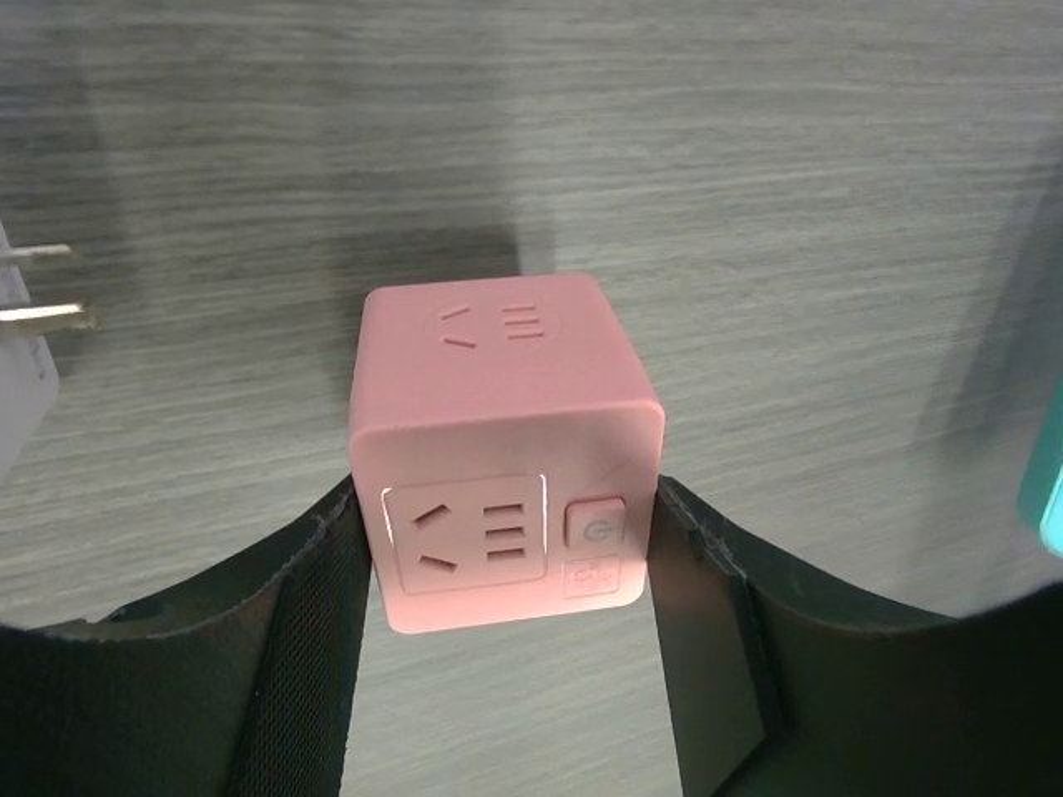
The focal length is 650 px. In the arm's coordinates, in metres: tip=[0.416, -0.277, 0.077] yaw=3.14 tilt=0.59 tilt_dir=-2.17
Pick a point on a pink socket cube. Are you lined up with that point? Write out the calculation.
Pink socket cube: at (507, 415)
Going straight down, the gripper lands at: (518, 482)
Gap right in the picture ~ -0.011 m
Gap up in the picture ~ 0.029 m
Picture right, in the arm's axes = (cos(yaw), sin(yaw)) = (cos(3.14), sin(3.14)) = (-1.000, 0.002)
Picture up, in the arm's axes = (-sin(yaw), cos(yaw)) = (-0.002, -1.000)
Move = gap right * picture right + gap up * picture up = -0.011 * (-1.000, 0.002) + 0.029 * (-0.002, -1.000) = (0.011, -0.029) m
Goal = tip + move = (0.416, -0.277) + (0.011, -0.029) = (0.427, -0.306) m
Distance to move = sqrt(0.011**2 + (-0.029)**2) = 0.031 m
Lined up (within 0.02 m)? 0.031 >= 0.02, so no
